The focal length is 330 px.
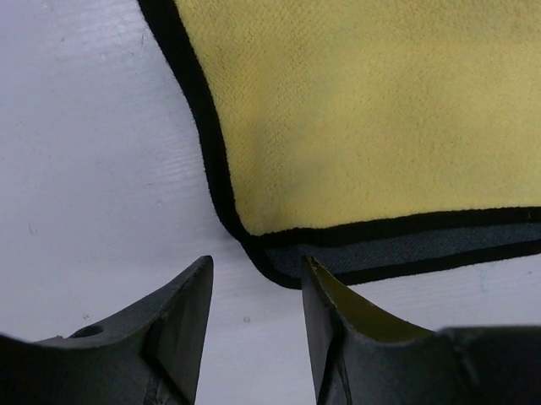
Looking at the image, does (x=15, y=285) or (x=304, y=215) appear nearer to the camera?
(x=304, y=215)

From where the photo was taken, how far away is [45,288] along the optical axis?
0.586ft

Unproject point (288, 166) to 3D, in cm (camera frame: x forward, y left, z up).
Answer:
(13.9, -0.5, 1.6)

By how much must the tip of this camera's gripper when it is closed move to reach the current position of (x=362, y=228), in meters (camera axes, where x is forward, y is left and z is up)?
(0.009, -0.049, 0.013)

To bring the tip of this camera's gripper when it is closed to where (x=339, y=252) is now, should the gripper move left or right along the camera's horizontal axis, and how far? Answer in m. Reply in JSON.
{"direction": "right", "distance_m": 0.040}

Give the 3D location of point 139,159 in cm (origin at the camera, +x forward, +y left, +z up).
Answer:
(14.4, 6.0, 2.0)

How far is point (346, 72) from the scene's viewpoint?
0.388 ft

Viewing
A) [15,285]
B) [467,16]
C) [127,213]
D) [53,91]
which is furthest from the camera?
[15,285]

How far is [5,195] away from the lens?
151 millimetres

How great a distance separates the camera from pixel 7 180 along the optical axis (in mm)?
148

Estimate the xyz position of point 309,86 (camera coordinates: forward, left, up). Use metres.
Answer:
(0.119, -0.012, 0.043)

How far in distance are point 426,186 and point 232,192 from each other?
8.7cm

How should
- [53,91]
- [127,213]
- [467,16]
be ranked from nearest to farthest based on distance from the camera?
[467,16] < [53,91] < [127,213]

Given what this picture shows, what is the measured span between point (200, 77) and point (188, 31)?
1.5cm

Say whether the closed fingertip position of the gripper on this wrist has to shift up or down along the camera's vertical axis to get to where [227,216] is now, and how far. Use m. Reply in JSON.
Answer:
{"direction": "up", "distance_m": 0.019}

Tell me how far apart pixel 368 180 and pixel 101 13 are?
0.123 m

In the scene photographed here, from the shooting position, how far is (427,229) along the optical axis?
6.24 inches

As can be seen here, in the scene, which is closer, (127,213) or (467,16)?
(467,16)

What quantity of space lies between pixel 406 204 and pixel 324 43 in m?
0.082

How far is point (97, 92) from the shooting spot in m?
0.130

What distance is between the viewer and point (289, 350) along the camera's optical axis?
20.6 cm

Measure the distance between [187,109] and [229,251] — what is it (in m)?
0.073

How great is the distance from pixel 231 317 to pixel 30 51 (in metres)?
0.156

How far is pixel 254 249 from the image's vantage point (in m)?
0.161

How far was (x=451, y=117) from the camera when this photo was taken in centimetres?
13.2

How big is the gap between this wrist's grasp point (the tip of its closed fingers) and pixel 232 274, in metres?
0.033

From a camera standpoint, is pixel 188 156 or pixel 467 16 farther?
pixel 188 156
